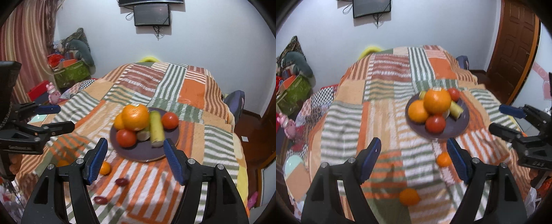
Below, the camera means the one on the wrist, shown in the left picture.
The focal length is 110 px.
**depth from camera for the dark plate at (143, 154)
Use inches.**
9.3 in

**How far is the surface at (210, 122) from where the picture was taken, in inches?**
11.2 in

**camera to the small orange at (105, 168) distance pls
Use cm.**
19.7 cm

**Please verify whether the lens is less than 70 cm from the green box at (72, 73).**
No

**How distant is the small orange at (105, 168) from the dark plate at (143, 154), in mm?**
93 mm

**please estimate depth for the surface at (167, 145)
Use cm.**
10.1 cm

